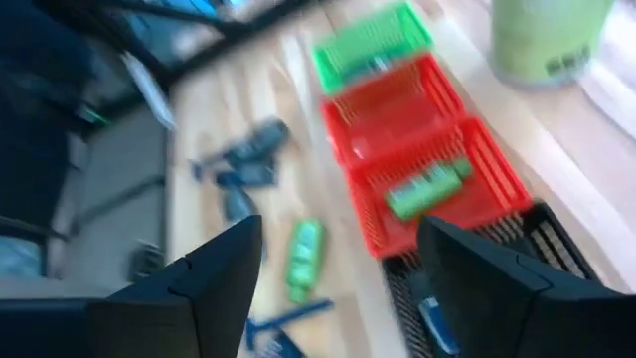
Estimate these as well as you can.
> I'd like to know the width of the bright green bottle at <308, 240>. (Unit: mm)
About 38 millimetres.
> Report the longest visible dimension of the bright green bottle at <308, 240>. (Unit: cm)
About 9.9 centimetres.
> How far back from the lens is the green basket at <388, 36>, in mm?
About 493 millimetres.
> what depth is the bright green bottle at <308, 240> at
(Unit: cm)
About 39.2 centimetres.
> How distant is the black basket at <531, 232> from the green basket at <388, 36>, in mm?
About 341 millimetres.
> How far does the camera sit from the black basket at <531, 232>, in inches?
About 11.9 inches.
